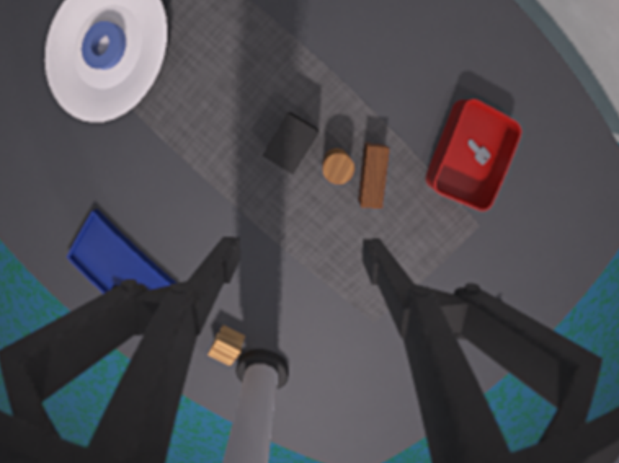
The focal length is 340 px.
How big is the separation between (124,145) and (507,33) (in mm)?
569

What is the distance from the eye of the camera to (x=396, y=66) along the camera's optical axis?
388mm

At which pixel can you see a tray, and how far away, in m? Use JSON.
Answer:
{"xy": [463, 158], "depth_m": 0.427}

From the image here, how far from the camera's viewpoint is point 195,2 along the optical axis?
0.357m

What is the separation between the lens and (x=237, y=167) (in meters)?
0.439

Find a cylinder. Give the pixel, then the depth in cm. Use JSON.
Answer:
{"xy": [337, 167], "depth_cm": 39.3}

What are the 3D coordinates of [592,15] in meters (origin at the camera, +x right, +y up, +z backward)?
(0.497, 0.345, -0.359)

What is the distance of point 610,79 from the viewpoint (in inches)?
17.89

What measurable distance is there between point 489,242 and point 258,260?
346mm

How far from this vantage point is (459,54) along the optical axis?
0.379 metres

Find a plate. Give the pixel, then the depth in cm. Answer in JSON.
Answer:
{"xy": [138, 59], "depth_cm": 38.1}

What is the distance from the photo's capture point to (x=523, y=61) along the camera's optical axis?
37.6cm

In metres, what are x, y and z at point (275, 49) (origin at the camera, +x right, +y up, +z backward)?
(-0.043, 0.226, -0.383)

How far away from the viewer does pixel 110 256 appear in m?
0.492

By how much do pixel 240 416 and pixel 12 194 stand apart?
21.58 inches

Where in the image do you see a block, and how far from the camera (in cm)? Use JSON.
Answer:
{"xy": [291, 142], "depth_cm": 37.4}

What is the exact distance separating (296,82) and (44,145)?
1.386ft

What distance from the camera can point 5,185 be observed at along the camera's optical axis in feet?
1.495
